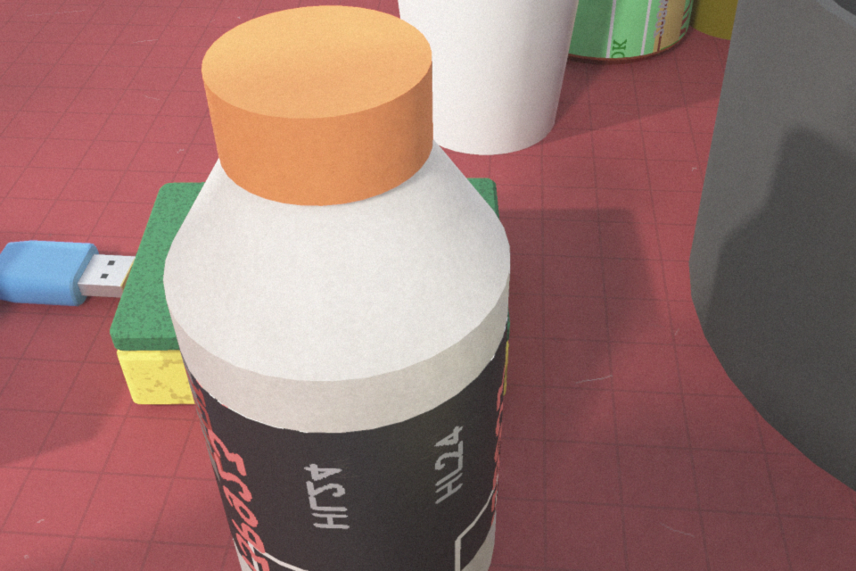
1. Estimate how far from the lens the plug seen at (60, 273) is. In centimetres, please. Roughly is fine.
24 cm
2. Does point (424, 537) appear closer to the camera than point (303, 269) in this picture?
No
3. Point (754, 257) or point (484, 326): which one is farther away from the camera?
Point (754, 257)
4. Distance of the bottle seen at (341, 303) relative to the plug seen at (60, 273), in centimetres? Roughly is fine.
15 cm
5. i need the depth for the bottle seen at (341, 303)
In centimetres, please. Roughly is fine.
12 cm
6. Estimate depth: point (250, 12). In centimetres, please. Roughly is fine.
37 cm
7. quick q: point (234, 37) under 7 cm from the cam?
No
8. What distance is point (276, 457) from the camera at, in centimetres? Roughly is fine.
14 cm
